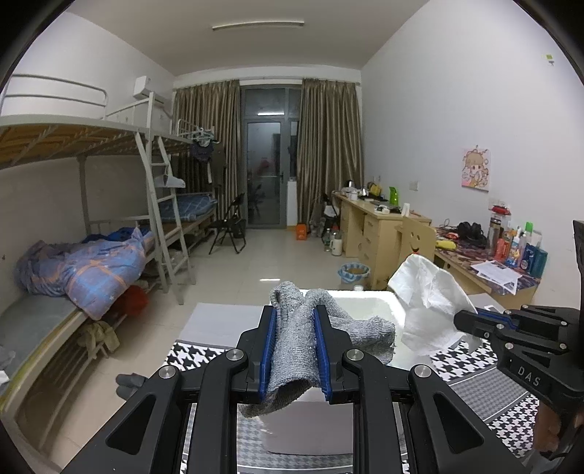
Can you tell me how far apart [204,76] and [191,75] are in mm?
273

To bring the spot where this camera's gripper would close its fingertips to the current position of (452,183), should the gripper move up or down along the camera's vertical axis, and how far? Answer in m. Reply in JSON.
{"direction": "up", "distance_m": 0.596}

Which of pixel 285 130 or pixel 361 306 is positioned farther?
pixel 285 130

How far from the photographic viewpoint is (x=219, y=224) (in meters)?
2.95

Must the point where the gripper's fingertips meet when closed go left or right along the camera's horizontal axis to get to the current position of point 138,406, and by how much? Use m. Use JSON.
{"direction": "left", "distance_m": 0.048}

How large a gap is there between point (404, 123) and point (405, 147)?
29.9 cm

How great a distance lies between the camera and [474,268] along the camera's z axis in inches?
29.46

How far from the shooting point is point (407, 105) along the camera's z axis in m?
1.82

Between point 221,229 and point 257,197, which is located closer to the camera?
point 221,229

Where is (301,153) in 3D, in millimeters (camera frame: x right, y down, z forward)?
(119, -1622, 3370)

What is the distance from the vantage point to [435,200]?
1663 mm

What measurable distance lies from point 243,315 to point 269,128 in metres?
3.67

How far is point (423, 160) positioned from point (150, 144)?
2426 mm

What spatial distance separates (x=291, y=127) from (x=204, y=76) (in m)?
1.89

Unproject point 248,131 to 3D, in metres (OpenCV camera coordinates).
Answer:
(-0.772, -2.078, 3.355)

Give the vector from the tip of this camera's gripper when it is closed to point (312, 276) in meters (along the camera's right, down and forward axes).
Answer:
(0.190, 0.199, 2.145)

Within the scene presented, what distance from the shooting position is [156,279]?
1896mm

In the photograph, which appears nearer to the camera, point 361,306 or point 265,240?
point 361,306

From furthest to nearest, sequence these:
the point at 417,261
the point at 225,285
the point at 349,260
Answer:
the point at 349,260
the point at 225,285
the point at 417,261

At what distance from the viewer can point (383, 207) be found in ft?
5.95

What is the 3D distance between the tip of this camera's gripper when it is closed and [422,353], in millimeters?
114

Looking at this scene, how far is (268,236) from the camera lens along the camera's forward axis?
3549mm

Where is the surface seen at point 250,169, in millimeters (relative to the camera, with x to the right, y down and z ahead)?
(-742, -1432, 3586)

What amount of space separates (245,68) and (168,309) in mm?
3799

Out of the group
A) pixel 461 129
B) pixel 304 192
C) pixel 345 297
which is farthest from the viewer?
pixel 304 192

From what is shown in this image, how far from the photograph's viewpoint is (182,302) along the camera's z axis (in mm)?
1728

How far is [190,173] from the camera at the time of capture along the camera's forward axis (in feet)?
11.01
